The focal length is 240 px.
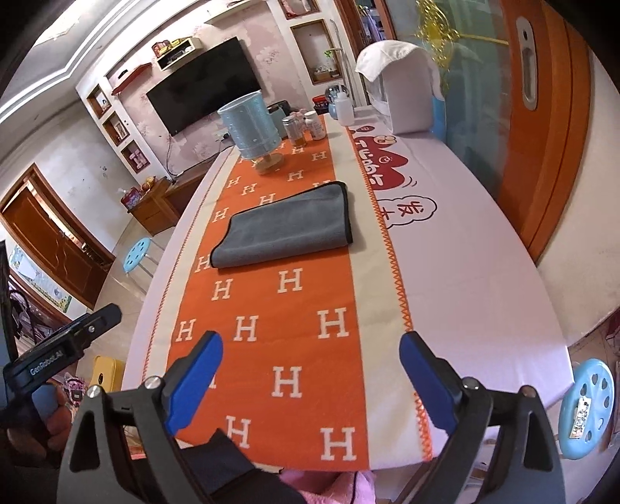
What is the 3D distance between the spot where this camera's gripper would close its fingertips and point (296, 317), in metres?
0.24

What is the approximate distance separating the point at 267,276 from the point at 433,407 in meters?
0.39

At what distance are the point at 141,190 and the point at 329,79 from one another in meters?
2.32

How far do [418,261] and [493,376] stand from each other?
21.5cm

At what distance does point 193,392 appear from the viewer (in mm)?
77

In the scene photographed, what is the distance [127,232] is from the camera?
2.90m

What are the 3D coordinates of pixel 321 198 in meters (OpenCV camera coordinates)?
(0.022, -0.149, 0.505)

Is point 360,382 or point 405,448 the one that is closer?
point 405,448

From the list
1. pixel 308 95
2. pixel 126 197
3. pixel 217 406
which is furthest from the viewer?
pixel 126 197

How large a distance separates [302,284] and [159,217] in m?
2.59

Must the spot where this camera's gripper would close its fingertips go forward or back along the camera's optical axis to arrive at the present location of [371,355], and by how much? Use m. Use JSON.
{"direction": "forward", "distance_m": 0.164}

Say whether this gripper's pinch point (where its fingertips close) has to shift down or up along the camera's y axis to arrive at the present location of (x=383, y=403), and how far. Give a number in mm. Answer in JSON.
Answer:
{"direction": "down", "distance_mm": 133}

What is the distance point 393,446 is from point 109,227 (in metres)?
4.05

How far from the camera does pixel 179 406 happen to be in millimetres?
65

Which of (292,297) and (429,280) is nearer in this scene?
(429,280)

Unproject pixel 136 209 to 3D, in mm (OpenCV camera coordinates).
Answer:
(-1999, -658, 2120)

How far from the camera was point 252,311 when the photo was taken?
397mm

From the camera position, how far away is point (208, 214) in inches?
26.06

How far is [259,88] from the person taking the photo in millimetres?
1673

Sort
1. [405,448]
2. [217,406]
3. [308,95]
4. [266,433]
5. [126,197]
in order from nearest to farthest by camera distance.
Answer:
1. [405,448]
2. [266,433]
3. [217,406]
4. [308,95]
5. [126,197]

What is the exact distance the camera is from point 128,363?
0.41 metres

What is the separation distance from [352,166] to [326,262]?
30.8cm

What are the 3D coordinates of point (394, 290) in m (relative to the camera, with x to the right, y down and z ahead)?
(0.124, 0.036, 0.339)

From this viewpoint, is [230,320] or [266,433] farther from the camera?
[230,320]

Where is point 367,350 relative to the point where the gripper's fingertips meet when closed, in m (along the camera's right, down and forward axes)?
(0.075, 0.076, 0.170)

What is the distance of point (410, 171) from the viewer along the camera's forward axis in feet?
1.62

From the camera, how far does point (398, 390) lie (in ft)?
0.83
